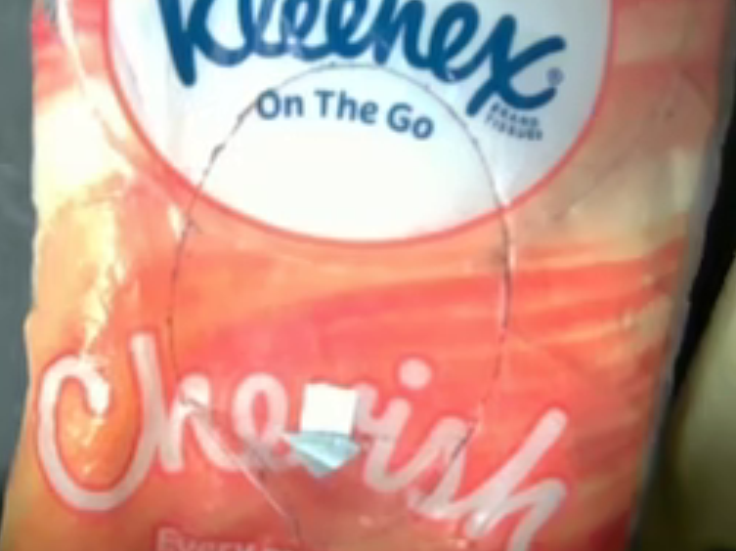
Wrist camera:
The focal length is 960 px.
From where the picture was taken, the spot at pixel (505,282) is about 8.5 centimeters away.
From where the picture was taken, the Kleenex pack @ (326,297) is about 8.5 centimeters away.
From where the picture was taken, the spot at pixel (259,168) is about 8.4 centimeters away.
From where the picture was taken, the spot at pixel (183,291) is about 8.3 centimeters away.
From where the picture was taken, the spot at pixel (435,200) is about 8.5 centimeters away.
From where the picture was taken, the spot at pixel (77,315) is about 8.4 centimeters away.
